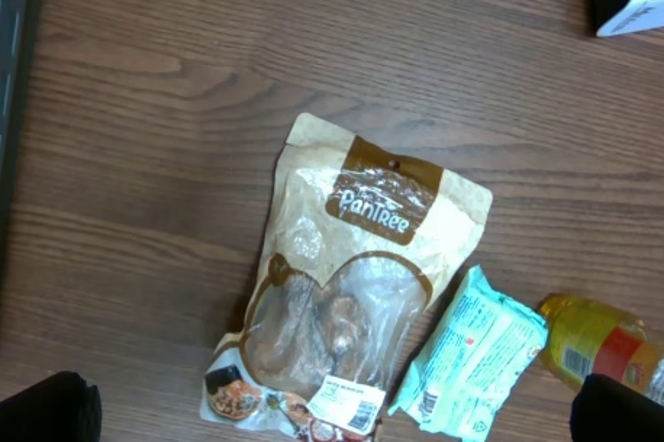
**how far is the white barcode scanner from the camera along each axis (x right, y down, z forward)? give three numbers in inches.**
8.1, -5.8, 11.6

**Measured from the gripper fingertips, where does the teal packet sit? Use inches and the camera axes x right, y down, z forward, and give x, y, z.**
4.6, 1.8, 9.5

